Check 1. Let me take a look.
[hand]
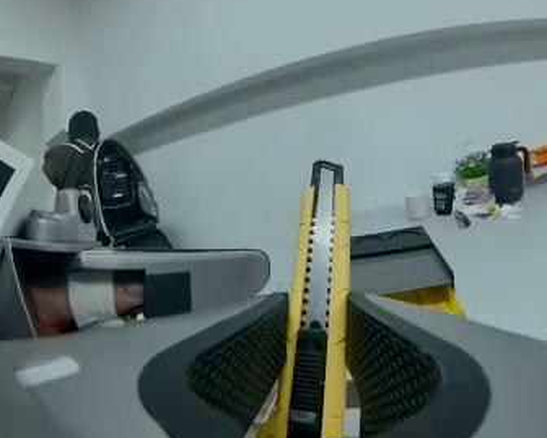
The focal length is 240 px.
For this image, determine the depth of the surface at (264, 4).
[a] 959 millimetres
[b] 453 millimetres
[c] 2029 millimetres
[a] 959 millimetres
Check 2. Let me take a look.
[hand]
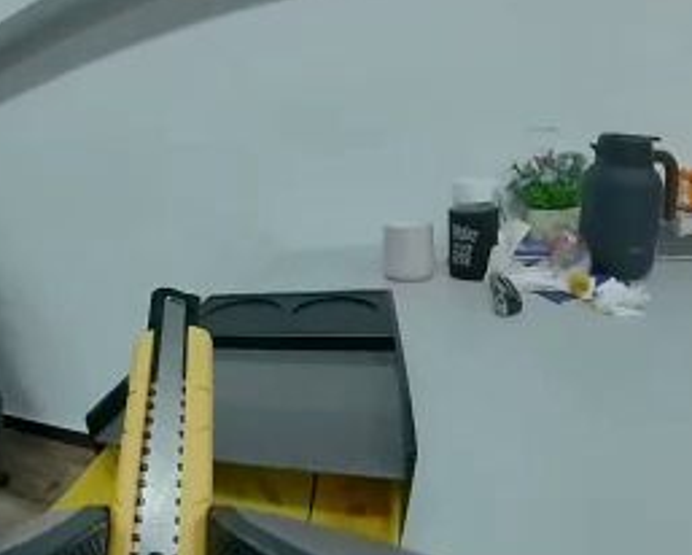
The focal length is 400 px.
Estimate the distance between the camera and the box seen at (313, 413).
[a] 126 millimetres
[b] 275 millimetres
[b] 275 millimetres
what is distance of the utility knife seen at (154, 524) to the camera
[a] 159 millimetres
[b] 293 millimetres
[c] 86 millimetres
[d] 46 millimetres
[c] 86 millimetres
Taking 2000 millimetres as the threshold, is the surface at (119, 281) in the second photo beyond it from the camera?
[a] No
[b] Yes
[a] No
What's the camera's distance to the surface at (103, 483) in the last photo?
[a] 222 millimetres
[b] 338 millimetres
[a] 222 millimetres
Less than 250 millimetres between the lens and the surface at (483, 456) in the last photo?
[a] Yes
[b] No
[b] No
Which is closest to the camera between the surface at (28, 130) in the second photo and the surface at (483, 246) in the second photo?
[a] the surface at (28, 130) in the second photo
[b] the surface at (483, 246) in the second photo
[b] the surface at (483, 246) in the second photo
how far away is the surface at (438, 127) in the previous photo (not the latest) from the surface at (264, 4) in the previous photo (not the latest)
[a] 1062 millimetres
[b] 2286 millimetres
[a] 1062 millimetres
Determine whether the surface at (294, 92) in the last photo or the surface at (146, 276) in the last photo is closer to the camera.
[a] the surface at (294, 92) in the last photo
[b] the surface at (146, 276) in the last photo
[a] the surface at (294, 92) in the last photo
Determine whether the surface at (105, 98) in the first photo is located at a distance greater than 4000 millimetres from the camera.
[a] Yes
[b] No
[b] No
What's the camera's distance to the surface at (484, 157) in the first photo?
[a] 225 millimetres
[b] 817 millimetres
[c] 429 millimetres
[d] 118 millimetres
[b] 817 millimetres
